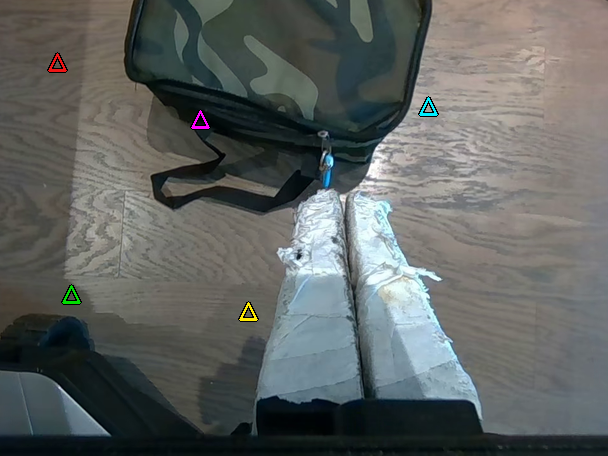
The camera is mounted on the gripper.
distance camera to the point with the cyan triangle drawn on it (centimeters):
61
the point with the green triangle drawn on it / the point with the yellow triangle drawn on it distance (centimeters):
26
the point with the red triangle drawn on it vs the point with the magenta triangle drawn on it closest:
point with the magenta triangle drawn on it
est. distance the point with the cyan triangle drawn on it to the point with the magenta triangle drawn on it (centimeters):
33
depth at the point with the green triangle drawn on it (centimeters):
59
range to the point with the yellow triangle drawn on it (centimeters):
59
